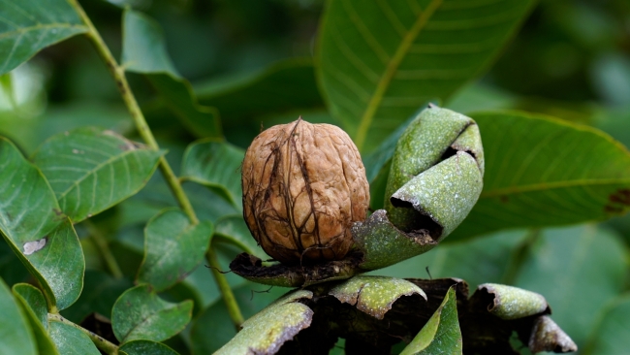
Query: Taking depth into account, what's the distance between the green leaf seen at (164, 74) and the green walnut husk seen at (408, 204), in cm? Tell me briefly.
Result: Around 12.8 centimeters, point to point.
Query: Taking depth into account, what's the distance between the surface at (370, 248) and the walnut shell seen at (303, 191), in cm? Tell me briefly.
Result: Around 2.3 centimeters, point to point.
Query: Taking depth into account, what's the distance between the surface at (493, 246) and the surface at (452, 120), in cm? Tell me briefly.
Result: Around 13.4 centimeters, point to point.
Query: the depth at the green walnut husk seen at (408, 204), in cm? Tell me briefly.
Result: Roughly 24.0 centimeters from the viewpoint.
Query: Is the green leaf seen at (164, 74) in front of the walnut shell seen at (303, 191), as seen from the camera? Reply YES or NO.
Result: NO.
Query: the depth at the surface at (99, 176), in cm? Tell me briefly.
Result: About 28.9 centimeters.
